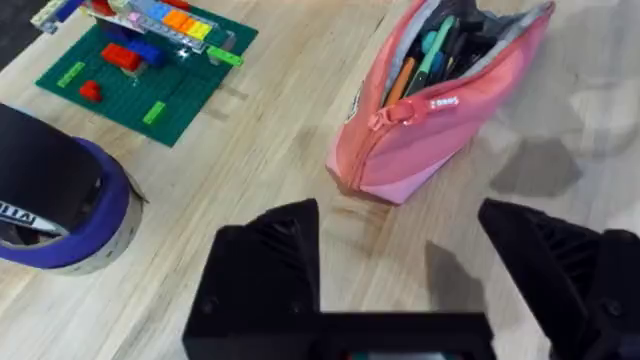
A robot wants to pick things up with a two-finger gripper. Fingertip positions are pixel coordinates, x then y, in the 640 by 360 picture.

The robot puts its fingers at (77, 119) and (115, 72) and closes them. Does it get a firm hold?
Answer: No

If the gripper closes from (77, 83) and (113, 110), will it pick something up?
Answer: Yes

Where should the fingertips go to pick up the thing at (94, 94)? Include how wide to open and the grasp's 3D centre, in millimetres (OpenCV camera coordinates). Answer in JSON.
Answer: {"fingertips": [[69, 84], [122, 108]], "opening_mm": 63, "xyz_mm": [-213, -84, 350]}

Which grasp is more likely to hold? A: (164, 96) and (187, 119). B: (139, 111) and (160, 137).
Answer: B

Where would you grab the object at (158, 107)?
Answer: [[144, 112], [170, 125]]

